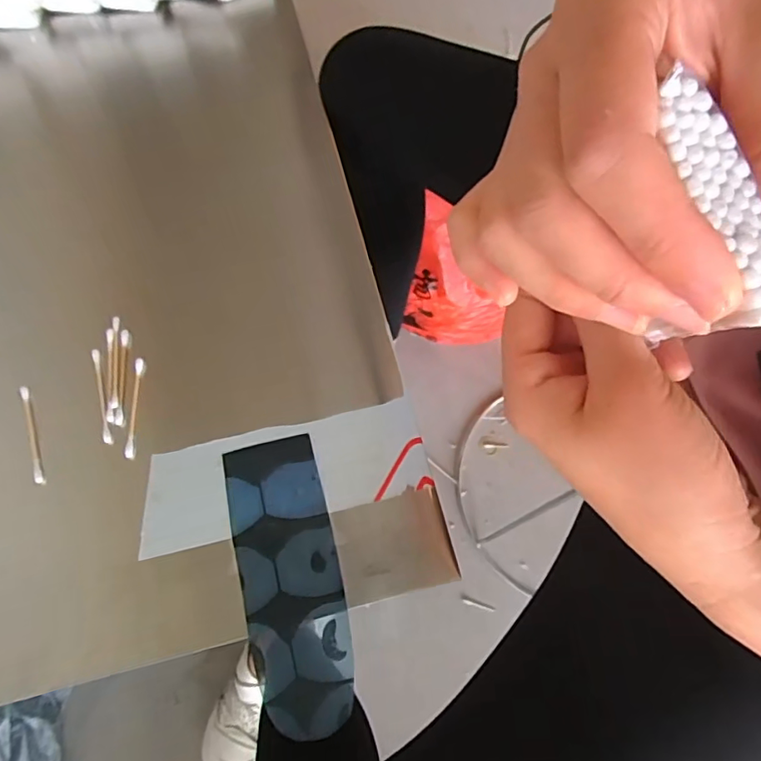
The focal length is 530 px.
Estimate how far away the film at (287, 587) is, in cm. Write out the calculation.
Edge pixels: (264, 442), (316, 741)
True span ≈ 18.9 cm
Span in pixels = √((316 − 264)² + (741 − 442)²) = 303 px
Distance from the camera = focal length × true span ÷ span in pixels = 530 × 18.9 ÷ 303 = 33.1 cm
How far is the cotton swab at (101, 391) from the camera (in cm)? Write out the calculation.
Edge pixels: (94, 349), (109, 445)
True span ≈ 6.8 cm
Span in pixels = √((109 − 94)² + (445 − 349)²) = 97 px
Distance from the camera = focal length × true span ÷ span in pixels = 530 × 6.8 ÷ 97 = 37.2 cm
